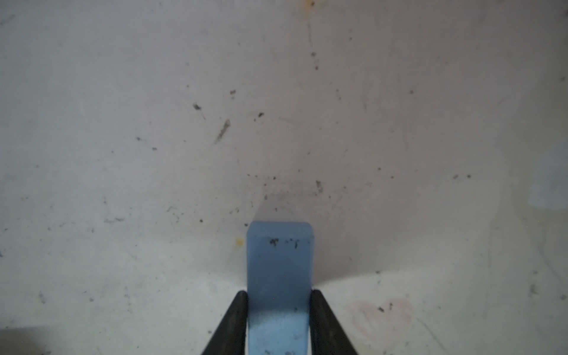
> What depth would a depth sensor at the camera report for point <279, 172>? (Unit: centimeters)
Somewhere near 9.2 cm.
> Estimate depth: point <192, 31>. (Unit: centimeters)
8.0 cm or so.
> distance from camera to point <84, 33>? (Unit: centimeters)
Somewhere near 8.1 cm.
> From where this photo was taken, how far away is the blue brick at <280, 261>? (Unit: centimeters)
Close to 8.3 cm.
